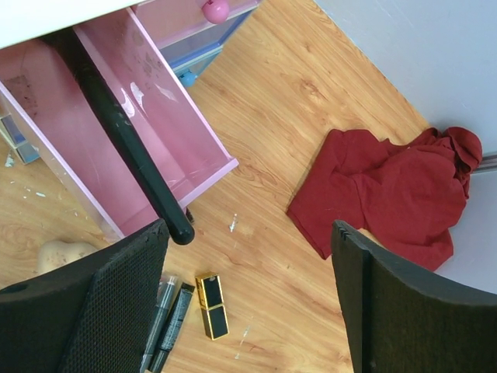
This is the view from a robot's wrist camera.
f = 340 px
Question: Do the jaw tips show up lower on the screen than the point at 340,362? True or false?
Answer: false

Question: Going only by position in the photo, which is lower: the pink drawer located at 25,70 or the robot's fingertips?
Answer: the robot's fingertips

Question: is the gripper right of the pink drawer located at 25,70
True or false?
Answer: true

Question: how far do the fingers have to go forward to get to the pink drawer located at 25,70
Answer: 97 mm

